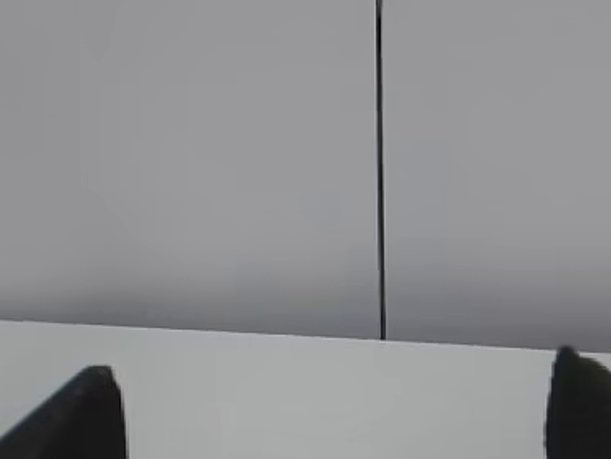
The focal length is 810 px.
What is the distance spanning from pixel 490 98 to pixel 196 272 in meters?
0.258

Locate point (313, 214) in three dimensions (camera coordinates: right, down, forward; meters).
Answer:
(0.006, -0.011, 0.590)

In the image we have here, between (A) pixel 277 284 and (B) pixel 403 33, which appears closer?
(B) pixel 403 33

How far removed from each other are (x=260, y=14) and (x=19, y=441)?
460mm

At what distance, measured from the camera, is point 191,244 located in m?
0.618

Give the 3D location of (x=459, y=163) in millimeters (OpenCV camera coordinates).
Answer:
(106, -46, 555)

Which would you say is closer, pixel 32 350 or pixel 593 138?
pixel 593 138

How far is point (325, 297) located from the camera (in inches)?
24.59

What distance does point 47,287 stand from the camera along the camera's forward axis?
25.83 inches

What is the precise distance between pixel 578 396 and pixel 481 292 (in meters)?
0.503

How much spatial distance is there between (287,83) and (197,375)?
214mm

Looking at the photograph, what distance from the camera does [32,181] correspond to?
61.0 cm

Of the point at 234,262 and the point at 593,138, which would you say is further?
the point at 234,262

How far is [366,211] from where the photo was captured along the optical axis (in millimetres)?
582

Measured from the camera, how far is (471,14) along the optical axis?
0.506 metres

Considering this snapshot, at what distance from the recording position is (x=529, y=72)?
1.701 feet

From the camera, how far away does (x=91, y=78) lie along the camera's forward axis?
22.21 inches

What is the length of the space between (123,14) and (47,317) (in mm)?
264

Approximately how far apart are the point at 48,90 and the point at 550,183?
0.352m

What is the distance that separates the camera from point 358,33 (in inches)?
20.53

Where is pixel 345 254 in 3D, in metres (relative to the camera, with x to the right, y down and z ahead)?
(0.030, 0.019, 0.603)
